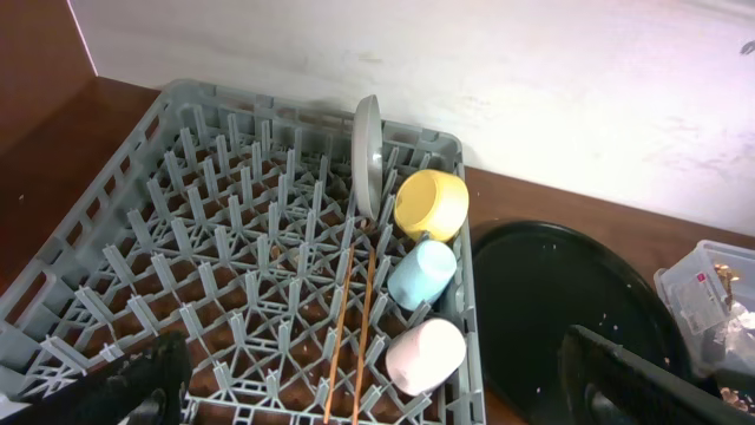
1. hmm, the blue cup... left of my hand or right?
It's right for the blue cup.
